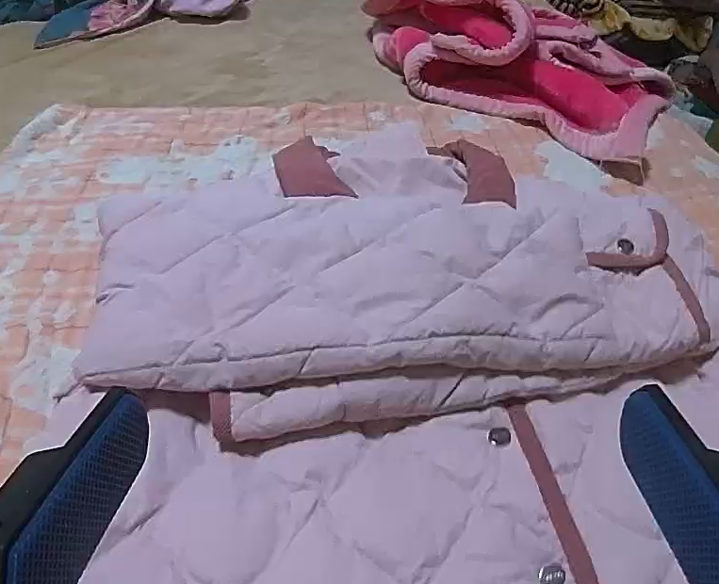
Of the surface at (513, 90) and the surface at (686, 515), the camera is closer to the surface at (686, 515).
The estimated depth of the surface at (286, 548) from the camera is 11.0 inches.
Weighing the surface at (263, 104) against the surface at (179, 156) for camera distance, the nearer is the surface at (179, 156).
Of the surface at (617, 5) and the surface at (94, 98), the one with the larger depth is the surface at (617, 5).
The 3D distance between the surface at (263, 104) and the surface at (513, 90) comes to 14.6 inches.
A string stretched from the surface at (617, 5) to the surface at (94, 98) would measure 61.3 inches.
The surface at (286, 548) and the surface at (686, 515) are 9.4 inches apart.
